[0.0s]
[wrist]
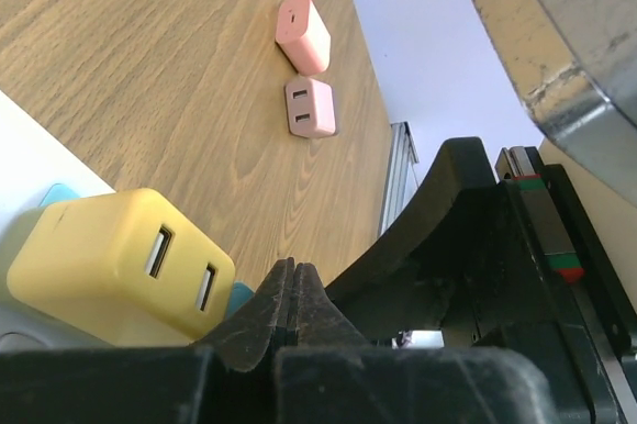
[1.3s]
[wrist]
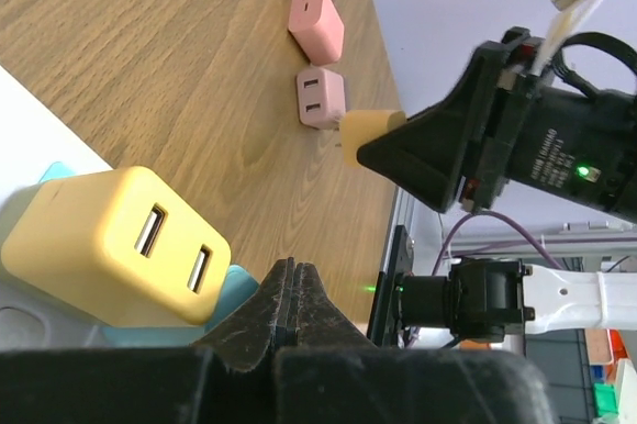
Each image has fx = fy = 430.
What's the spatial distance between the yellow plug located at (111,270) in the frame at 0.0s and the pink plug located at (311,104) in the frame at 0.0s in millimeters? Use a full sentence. As the crow flies, the yellow plug located at (111,270) in the frame at 0.0s to the pink plug located at (311,104) in the frame at 0.0s is 259 millimeters.
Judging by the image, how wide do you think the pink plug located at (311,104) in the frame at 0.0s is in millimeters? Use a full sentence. The real-world width of the pink plug located at (311,104) in the frame at 0.0s is close to 38 millimeters.
